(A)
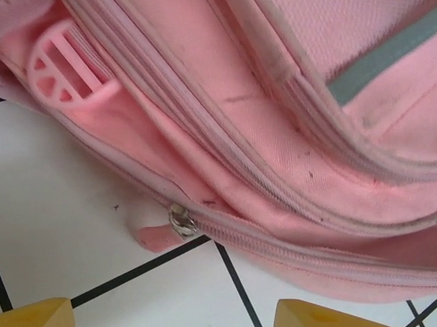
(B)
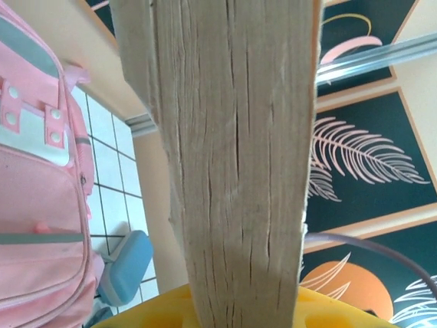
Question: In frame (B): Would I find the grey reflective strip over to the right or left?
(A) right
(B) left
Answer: (B) left

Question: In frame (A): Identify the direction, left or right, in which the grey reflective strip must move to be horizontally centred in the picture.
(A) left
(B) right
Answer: (A) left

